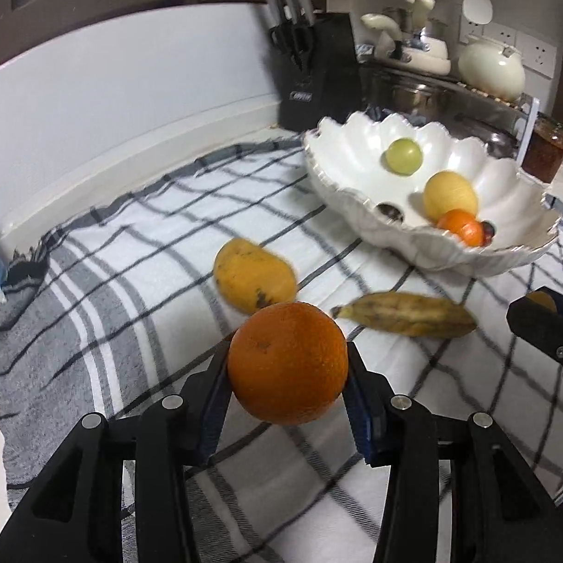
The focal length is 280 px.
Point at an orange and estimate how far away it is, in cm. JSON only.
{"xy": [288, 357], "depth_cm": 9.0}
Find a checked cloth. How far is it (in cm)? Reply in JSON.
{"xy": [108, 316], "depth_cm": 20.1}
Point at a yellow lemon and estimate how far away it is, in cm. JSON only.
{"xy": [446, 191], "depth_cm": 22.8}
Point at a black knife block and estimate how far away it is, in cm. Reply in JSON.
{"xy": [329, 91], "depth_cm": 39.4}
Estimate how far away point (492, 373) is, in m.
0.16
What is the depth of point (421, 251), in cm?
18.0
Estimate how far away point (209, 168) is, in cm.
35.4
